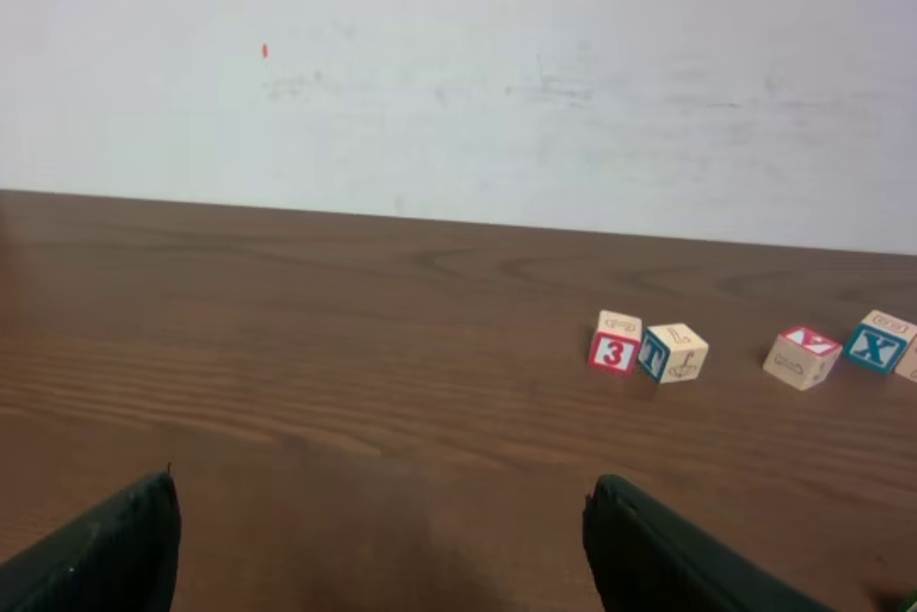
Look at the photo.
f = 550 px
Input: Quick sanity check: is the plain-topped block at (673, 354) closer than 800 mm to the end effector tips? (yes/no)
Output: yes
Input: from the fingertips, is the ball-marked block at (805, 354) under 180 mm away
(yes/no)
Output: no
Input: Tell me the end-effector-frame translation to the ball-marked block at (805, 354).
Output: 292 mm to the right; 123 mm down; 255 mm forward
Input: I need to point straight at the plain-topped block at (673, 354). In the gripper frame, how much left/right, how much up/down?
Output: 198 mm to the right; 121 mm down
